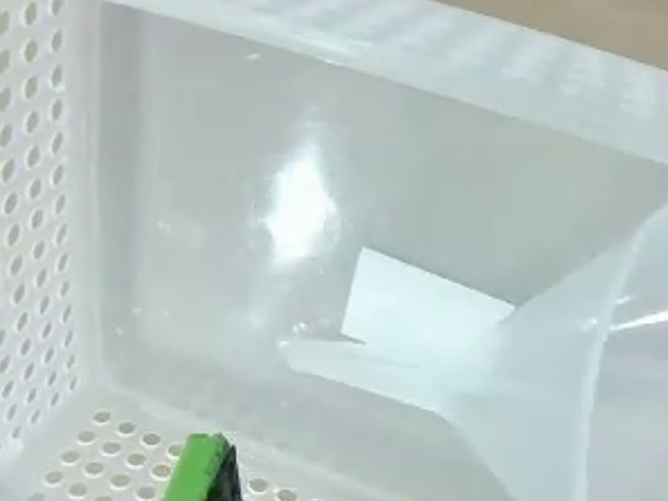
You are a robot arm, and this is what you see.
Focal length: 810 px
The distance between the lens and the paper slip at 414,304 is 10.0 inches.
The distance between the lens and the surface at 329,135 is 9.4 inches.
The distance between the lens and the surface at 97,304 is 12.2 inches.
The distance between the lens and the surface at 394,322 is 10.3 inches.
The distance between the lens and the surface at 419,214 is 9.4 inches.
